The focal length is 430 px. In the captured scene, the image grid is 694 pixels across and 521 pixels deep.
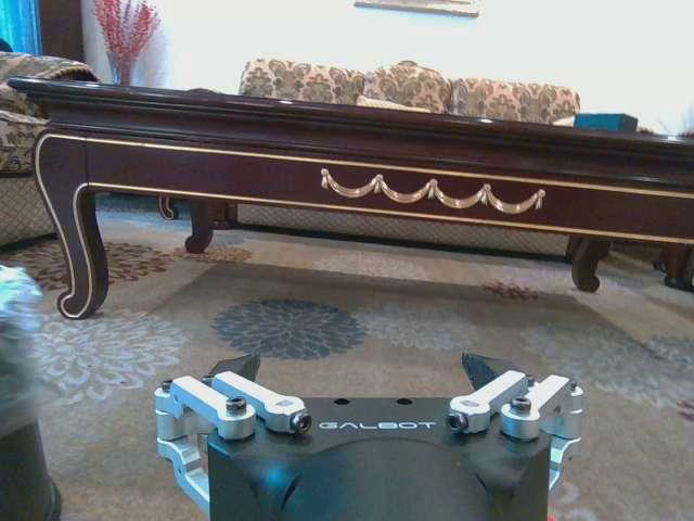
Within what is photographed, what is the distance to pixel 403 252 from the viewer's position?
6.627 ft

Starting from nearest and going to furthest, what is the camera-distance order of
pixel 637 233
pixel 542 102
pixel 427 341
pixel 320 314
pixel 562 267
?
pixel 637 233 < pixel 427 341 < pixel 320 314 < pixel 562 267 < pixel 542 102

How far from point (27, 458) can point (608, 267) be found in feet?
7.81

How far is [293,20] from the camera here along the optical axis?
276.3 centimetres

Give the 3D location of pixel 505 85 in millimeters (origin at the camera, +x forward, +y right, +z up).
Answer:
(2518, 982, 1063)

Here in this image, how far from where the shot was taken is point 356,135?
842 millimetres

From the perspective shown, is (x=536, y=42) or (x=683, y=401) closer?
(x=683, y=401)

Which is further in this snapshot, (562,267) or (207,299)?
(562,267)

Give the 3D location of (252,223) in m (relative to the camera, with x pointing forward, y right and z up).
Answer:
(2.129, -0.446, 0.201)

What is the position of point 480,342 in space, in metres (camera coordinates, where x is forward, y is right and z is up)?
(1.062, 0.350, -0.198)

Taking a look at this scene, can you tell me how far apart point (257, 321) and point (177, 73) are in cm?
248.3

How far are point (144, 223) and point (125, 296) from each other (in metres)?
1.09

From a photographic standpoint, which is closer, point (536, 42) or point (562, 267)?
point (562, 267)

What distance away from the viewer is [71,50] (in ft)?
9.00

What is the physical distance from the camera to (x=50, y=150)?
0.89 metres

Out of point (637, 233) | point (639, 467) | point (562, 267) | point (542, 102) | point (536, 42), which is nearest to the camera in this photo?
point (639, 467)

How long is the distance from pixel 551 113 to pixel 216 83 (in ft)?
7.04

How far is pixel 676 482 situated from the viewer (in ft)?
2.04

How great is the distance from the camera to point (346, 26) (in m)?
2.76

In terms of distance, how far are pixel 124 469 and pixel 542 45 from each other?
316.2 centimetres

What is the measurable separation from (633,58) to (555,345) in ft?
8.50

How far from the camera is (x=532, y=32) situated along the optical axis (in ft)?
8.86

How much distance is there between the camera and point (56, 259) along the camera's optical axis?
55.08 inches
